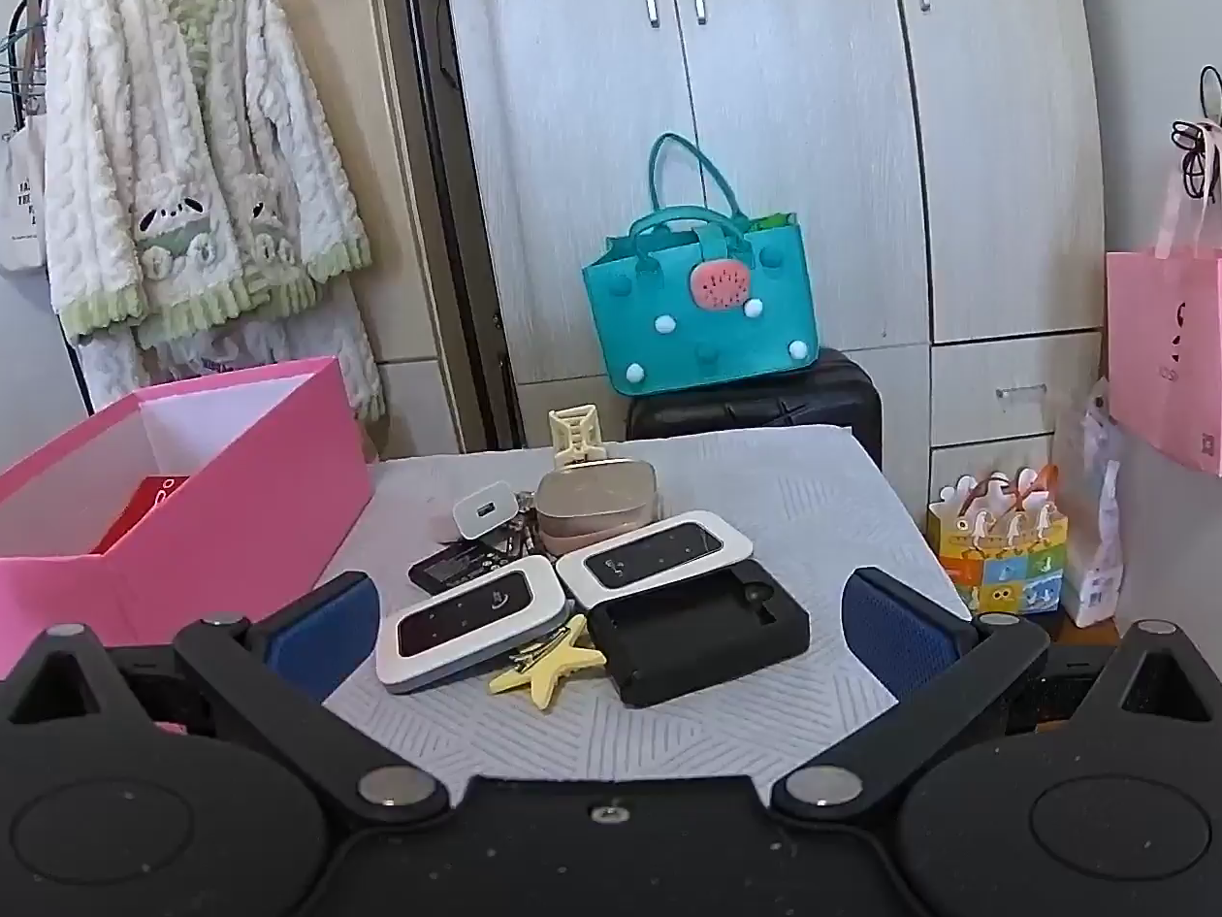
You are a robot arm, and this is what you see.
Checking the teal bag located at (713, 305) against the yellow star, the farther from the camera turns out to be the teal bag.
The teal bag located at (713, 305) measures twenty-nine centimetres across.
For the pink box versus the pink paper bag located at (1181, 309), the deeper object is the pink paper bag.
